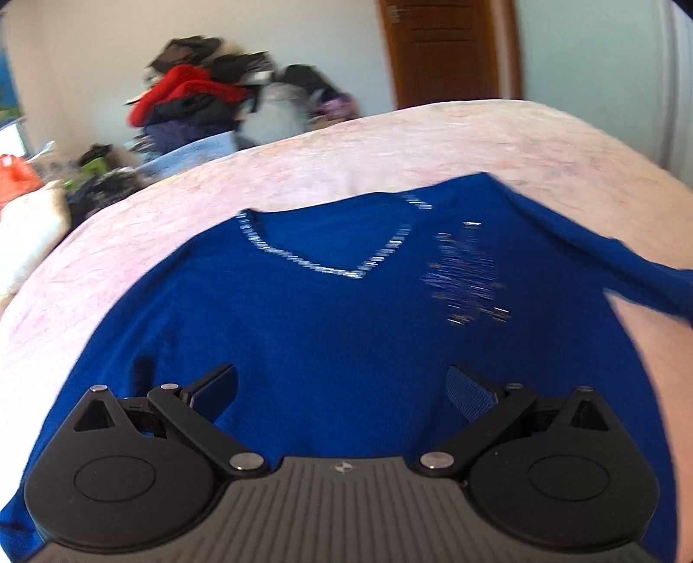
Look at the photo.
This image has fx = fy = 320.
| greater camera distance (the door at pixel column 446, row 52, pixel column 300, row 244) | the door at pixel column 446, row 52 |
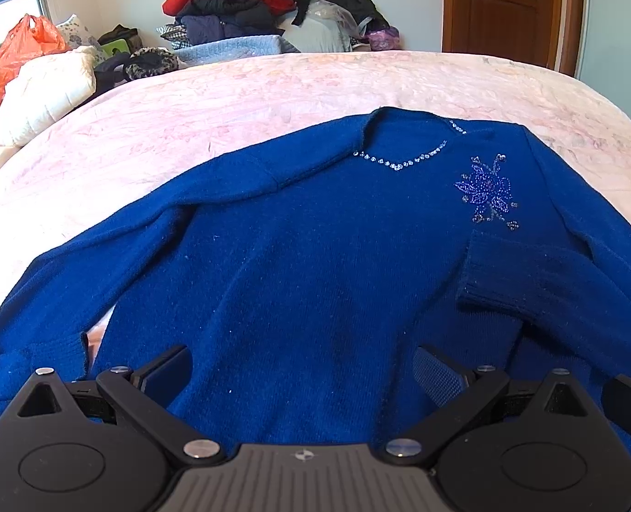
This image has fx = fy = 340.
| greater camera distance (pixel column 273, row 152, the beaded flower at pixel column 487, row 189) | pixel column 273, row 152 |
